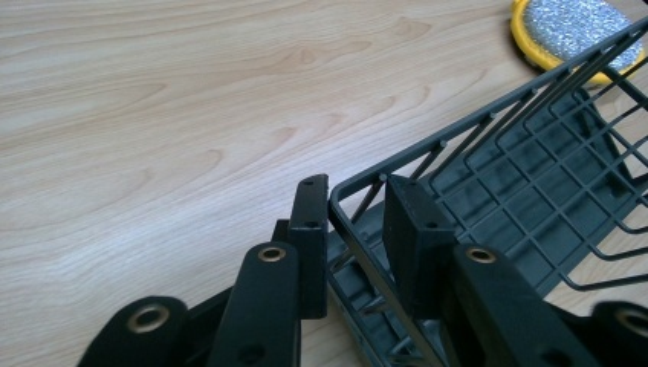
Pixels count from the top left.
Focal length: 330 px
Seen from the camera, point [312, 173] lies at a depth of 214 millimetres.
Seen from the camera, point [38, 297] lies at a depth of 159 millimetres.
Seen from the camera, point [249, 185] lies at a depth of 203 millimetres.
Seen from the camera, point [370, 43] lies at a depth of 275 millimetres.
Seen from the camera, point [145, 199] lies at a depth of 189 millimetres.
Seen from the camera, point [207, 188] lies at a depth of 198 millimetres.
